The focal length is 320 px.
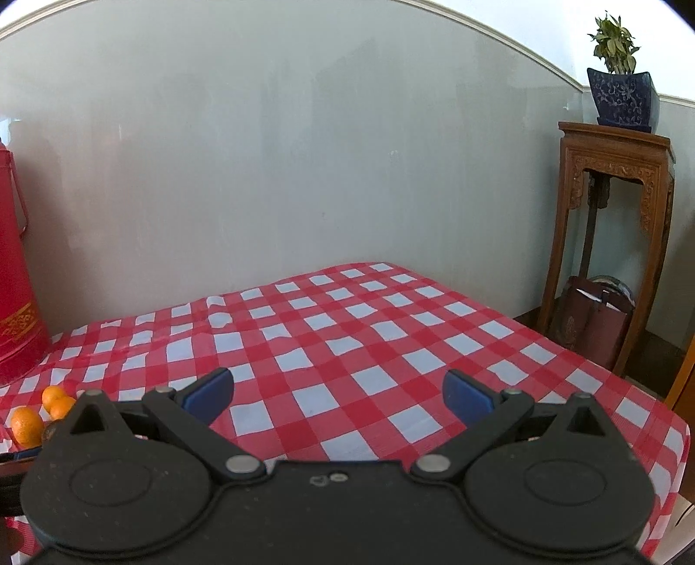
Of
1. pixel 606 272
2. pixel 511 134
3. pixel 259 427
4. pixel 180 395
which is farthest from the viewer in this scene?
pixel 606 272

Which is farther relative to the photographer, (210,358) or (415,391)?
(210,358)

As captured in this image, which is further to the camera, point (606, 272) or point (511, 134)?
point (606, 272)

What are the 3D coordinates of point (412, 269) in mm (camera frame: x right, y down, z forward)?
(145, -52, 626)

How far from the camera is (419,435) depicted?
0.691ft

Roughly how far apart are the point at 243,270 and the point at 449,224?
1.377ft

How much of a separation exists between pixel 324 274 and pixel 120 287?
32.4 cm

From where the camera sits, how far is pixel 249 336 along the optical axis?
1.130 feet

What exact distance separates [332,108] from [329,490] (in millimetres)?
524

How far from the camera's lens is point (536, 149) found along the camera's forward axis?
693 millimetres

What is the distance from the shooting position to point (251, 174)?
0.441m

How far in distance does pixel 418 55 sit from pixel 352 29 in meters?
0.143

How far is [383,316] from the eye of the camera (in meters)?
0.378

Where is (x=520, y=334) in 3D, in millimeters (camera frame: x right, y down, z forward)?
(204, 44, 321)

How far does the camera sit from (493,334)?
0.327 metres

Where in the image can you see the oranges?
[27,427]

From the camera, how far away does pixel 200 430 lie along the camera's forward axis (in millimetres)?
67

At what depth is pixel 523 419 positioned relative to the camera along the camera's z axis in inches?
2.85
